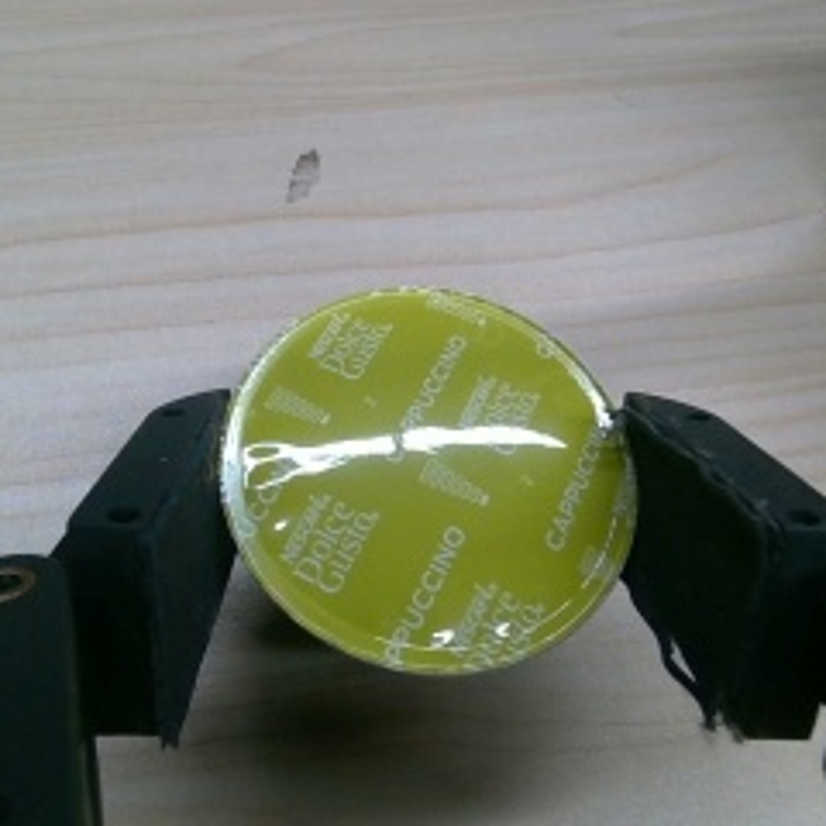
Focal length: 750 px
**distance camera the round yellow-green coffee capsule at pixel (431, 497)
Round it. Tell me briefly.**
8 cm.

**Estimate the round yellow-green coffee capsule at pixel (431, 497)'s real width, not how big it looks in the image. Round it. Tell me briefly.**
Looks like 5 cm.

